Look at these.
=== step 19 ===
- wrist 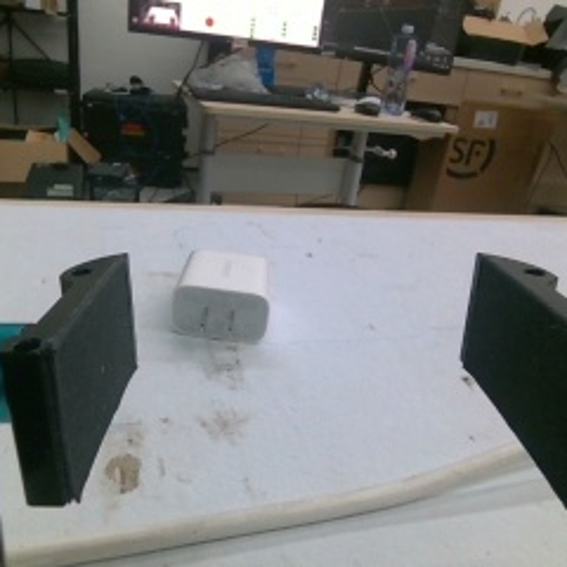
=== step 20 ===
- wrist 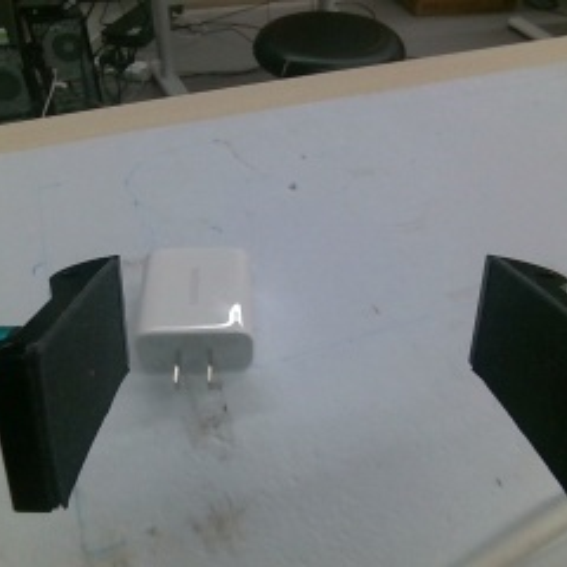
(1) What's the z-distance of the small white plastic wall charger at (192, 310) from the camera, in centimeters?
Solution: The depth is 20.4 cm.
